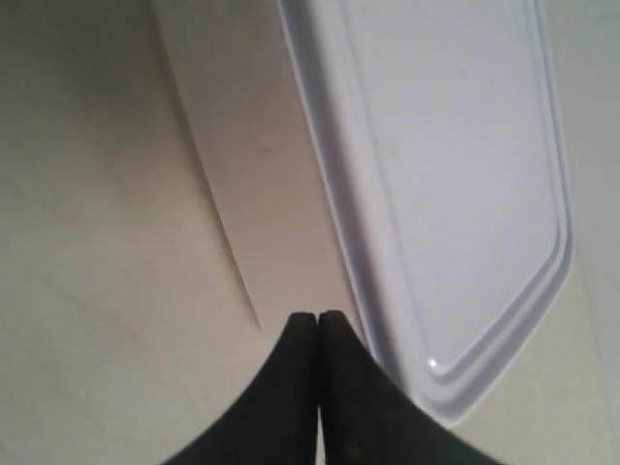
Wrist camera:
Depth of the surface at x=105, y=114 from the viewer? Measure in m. ~0.134 meters
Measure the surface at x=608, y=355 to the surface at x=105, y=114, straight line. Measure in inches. ~17.4 inches
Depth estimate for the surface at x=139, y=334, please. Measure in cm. ~13.9 centimeters
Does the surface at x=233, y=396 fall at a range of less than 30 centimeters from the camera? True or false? True
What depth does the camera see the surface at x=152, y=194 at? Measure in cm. ~14.3 centimeters
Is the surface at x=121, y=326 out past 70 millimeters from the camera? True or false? True
